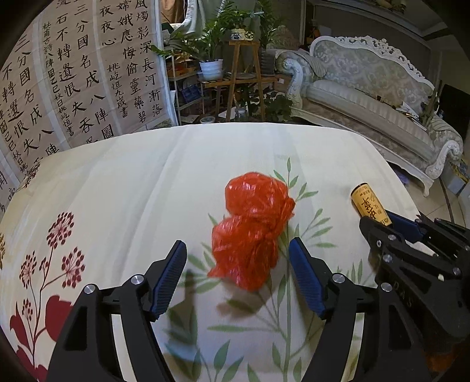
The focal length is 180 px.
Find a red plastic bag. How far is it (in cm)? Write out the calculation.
Pixel: (258, 202)
Edge pixels: (232, 279), (268, 176)
Size in the image = √((268 - 232)² + (279 - 176)²) = 109 px
Physical size ≈ 6.9 cm
Depth = focal length × physical size / size in the image = 180 × 6.9 / 109 = 11.4 cm
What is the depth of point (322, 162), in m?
0.200
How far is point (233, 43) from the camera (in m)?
0.803
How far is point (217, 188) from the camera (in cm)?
17.3
